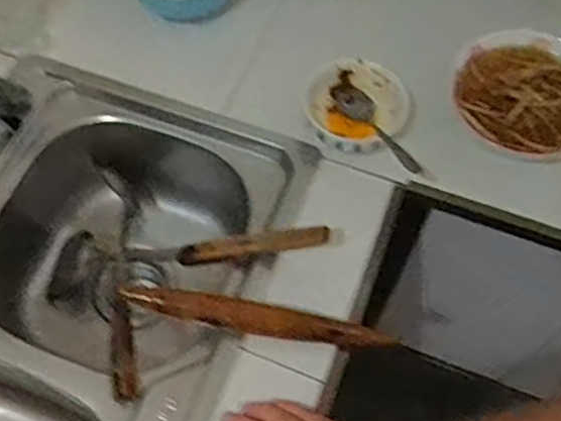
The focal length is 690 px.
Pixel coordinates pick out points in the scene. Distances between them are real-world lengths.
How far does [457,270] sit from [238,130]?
40.4 cm

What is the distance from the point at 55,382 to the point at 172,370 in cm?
11.8

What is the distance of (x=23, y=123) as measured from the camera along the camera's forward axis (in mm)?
796

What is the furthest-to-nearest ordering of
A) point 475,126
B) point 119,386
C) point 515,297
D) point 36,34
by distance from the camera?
1. point 515,297
2. point 36,34
3. point 475,126
4. point 119,386

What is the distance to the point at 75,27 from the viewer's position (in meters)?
0.90

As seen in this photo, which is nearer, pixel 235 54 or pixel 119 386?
pixel 119 386

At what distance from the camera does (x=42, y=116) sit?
0.80m

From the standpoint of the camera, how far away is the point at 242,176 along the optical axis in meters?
0.79

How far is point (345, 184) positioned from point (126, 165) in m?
0.29

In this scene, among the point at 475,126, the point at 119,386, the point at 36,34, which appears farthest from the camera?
the point at 36,34

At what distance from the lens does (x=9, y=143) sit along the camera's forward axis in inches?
31.03

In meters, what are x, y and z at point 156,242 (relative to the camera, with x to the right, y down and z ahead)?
(-0.167, 0.043, 0.918)

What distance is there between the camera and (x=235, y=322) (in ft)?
2.15

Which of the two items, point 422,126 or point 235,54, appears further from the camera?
point 235,54

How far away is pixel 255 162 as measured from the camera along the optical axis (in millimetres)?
792

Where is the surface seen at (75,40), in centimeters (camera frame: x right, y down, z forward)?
(-27.5, -22.6, 90.8)

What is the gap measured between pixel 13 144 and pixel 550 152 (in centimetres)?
59.6

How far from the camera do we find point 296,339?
676mm

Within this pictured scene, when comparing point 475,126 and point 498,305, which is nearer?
point 475,126

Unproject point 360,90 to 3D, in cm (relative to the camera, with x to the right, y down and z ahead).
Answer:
(8.8, -13.5, 79.5)

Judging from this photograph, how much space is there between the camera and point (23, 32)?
0.83m

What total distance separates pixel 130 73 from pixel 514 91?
19.07 inches

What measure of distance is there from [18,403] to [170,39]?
490 mm
